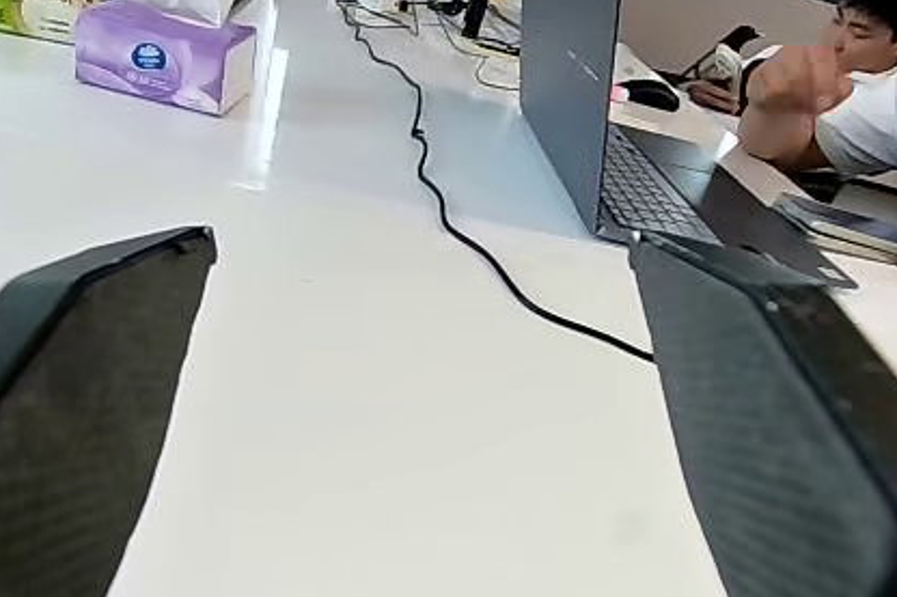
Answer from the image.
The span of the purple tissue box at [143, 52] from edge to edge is 6.9 cm.
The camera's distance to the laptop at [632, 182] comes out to 65.0 cm.
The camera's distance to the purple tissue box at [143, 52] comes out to 52.2 cm.
